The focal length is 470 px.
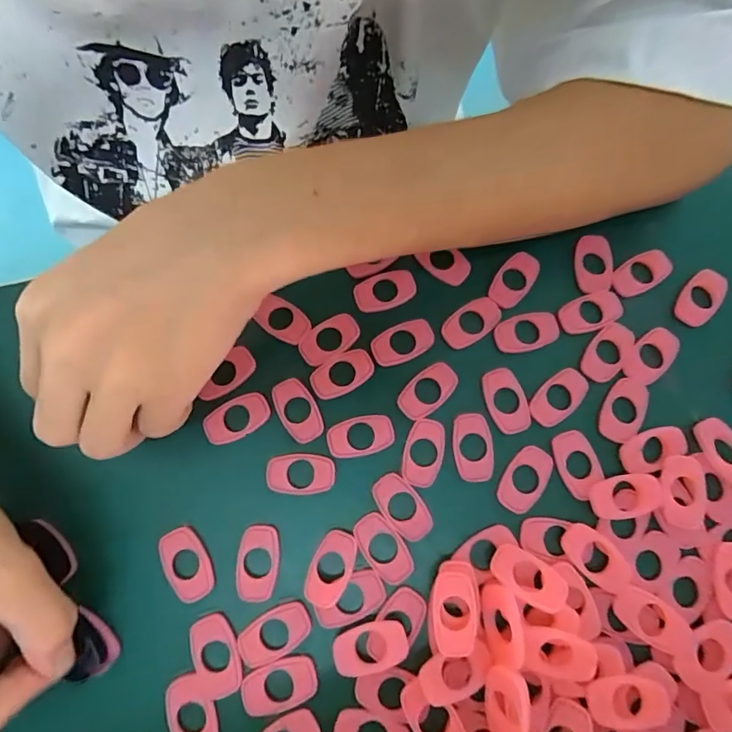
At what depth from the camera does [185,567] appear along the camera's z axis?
0.219m

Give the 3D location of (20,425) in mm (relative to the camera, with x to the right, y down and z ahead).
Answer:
(-183, 31, 253)

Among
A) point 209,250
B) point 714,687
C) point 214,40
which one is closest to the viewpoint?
point 209,250

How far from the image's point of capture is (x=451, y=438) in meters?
0.233

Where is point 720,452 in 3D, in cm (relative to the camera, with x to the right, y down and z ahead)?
(17.2, 4.2, 22.5)

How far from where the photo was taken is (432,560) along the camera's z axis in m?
0.225

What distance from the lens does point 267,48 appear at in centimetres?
23.0

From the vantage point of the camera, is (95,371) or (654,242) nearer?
(95,371)

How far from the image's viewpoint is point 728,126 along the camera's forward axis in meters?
0.200

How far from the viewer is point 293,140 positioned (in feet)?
0.810

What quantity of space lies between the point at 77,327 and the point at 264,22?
0.170 meters

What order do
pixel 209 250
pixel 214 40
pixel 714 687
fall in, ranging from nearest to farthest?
pixel 209 250, pixel 714 687, pixel 214 40

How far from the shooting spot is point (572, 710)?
0.196m

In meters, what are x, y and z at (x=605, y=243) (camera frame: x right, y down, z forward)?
(0.129, -0.066, 0.248)

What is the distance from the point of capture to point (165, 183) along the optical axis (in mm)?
268

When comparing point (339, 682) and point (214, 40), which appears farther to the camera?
point (214, 40)

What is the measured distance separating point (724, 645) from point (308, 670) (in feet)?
0.596

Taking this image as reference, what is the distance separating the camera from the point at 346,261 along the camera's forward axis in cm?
18.2

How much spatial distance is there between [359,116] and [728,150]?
209 mm

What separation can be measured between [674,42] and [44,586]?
0.329 metres

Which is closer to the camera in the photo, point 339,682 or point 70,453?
point 339,682

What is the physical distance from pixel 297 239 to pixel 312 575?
14.7cm

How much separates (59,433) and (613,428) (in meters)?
0.247
